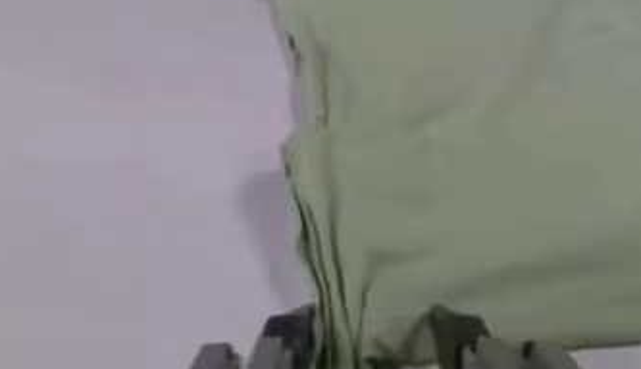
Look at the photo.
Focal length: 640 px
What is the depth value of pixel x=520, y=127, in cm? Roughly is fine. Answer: 35 cm
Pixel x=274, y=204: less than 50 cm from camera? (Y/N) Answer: Y
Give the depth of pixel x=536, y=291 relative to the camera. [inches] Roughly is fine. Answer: 10 in
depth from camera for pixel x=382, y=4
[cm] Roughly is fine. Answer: 46 cm
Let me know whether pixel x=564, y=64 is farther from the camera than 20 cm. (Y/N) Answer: Y
